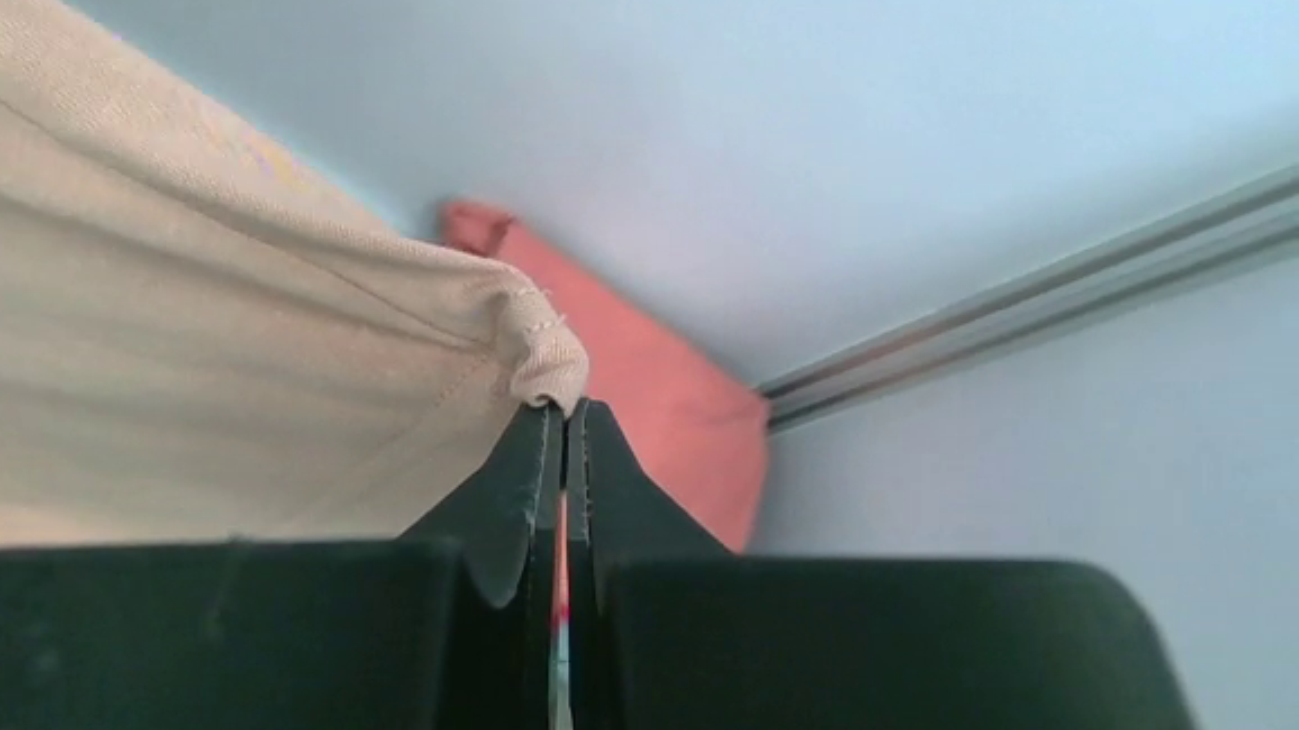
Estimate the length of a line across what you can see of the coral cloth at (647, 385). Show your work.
True span ≈ 29.1 cm
Edges: (450, 206), (761, 488)
Span in the image = √((761 - 450)² + (488 - 206)²) = 420 px
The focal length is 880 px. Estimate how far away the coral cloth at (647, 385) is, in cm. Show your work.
Distance from the camera = focal length × true span / span in the image = 880 × 29.1 / 420 = 61.0 cm
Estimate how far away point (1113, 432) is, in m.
0.461
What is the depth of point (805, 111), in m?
0.484
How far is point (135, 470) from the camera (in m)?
0.191
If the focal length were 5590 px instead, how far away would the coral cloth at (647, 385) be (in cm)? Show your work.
Distance from the camera = focal length × true span / span in the image = 5590 × 29.1 / 420 = 387.3 cm
